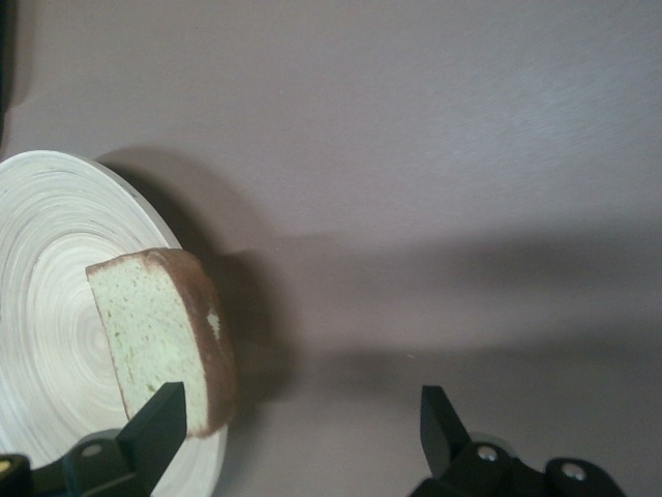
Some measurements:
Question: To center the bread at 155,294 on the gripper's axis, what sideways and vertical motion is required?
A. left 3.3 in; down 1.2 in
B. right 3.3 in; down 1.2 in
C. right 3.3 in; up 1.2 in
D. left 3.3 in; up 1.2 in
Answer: D. left 3.3 in; up 1.2 in

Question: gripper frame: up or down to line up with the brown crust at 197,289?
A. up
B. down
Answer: A. up

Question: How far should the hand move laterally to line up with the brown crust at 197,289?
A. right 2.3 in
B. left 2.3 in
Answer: B. left 2.3 in

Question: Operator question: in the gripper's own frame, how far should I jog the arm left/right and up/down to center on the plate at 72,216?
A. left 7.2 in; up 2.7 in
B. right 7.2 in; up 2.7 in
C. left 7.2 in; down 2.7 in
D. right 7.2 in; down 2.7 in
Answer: A. left 7.2 in; up 2.7 in

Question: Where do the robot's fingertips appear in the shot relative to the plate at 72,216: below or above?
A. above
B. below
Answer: B. below

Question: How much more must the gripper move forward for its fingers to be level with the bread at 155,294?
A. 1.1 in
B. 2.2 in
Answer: B. 2.2 in

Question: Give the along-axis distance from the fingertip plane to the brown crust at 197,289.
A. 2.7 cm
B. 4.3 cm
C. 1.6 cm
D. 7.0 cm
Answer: B. 4.3 cm

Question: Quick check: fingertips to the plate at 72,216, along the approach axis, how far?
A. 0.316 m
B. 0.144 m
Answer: B. 0.144 m

